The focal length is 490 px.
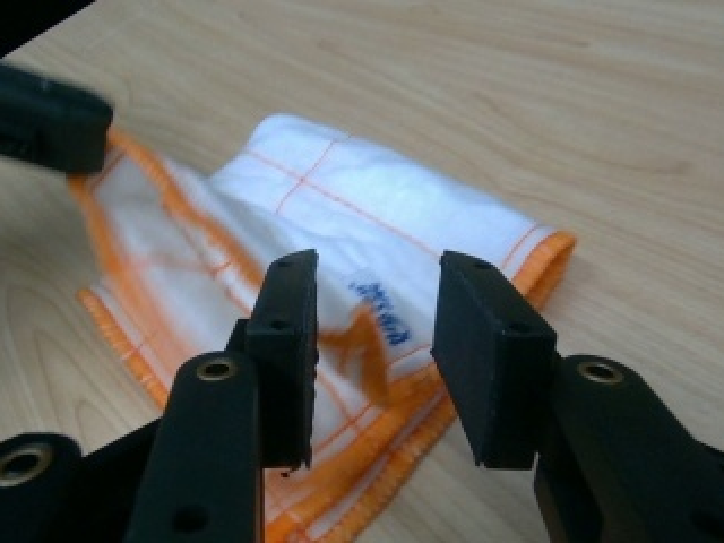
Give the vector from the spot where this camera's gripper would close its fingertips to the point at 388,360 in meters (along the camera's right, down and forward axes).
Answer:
(0.007, 0.019, 0.039)

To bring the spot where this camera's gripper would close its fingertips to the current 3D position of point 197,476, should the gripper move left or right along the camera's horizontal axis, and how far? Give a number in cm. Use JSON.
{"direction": "left", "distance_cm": 1.9}

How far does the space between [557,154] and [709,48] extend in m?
0.094

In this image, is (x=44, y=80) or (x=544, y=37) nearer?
(x=44, y=80)

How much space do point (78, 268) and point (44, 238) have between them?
0.038 metres

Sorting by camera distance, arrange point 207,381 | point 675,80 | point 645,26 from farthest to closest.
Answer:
1. point 645,26
2. point 675,80
3. point 207,381

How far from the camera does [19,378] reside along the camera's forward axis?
0.196 m

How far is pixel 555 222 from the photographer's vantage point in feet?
0.633

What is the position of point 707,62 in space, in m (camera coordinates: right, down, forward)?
(0.153, -0.093, 0.228)

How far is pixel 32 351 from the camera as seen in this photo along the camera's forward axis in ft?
0.664

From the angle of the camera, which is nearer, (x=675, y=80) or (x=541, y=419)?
(x=541, y=419)

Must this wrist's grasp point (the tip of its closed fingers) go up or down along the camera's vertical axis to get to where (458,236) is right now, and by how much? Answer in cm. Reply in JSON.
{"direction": "up", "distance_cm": 2.1}

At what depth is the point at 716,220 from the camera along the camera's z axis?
0.181m

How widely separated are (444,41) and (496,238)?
0.538 feet

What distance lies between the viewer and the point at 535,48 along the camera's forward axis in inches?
10.18

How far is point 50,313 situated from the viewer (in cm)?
21.4

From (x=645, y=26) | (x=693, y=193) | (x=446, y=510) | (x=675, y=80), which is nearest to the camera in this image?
(x=446, y=510)

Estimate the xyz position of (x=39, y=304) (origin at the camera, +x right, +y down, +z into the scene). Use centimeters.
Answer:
(-15.1, 1.5, 21.9)

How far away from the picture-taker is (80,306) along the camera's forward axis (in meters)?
0.213

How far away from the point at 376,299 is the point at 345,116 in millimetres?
132

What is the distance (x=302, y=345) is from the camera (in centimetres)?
7.3

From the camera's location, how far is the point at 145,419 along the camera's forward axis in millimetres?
175

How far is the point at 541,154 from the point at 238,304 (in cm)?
14.2

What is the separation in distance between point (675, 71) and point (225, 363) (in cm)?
24.7

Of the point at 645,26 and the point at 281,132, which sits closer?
the point at 281,132

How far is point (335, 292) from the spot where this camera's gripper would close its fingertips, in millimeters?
49

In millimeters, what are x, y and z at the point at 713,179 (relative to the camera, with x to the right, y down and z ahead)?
(130, -34, 191)
